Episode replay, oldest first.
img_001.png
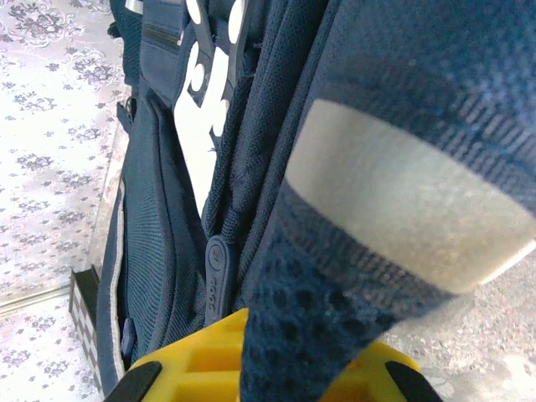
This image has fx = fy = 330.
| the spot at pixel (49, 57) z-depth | 399 millimetres |
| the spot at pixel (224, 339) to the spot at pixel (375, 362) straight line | 32 millimetres |
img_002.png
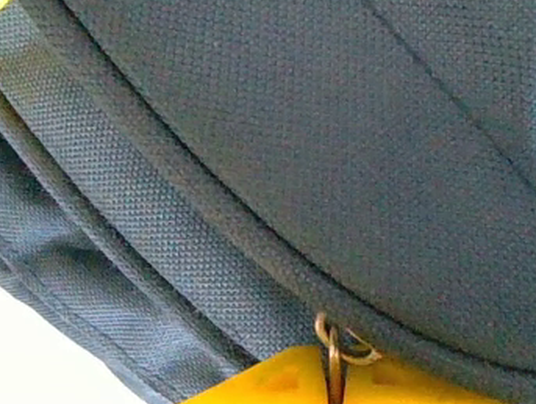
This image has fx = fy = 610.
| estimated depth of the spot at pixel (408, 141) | 81 millimetres |
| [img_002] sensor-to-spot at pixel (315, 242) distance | 87 millimetres |
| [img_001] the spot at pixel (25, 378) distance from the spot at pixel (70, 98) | 668 millimetres |
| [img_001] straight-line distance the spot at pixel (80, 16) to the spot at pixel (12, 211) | 382 millimetres |
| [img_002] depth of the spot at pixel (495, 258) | 81 millimetres |
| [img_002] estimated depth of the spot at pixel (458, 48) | 75 millimetres |
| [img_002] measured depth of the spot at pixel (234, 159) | 88 millimetres |
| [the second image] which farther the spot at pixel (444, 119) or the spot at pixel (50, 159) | The spot at pixel (50, 159) |
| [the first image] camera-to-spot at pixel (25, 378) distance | 732 millimetres |
